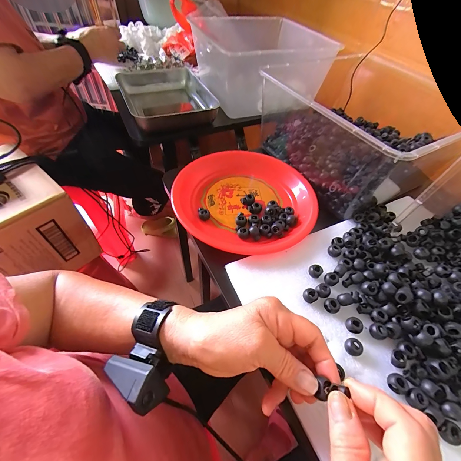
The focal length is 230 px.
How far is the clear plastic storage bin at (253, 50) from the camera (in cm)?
64.2
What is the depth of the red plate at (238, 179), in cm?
38.5
